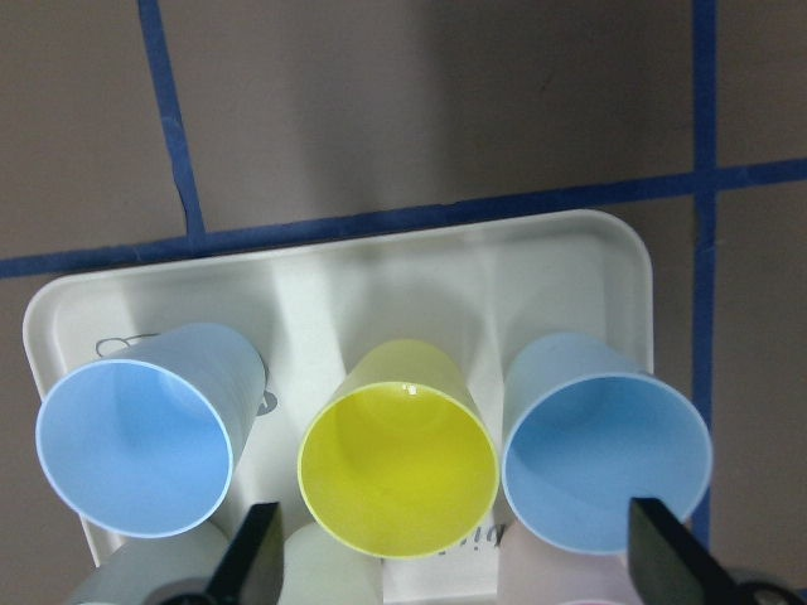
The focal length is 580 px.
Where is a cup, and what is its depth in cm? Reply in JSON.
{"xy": [144, 427], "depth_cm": 26.4}
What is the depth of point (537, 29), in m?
0.25
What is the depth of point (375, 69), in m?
0.26
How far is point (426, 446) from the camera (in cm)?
27.4
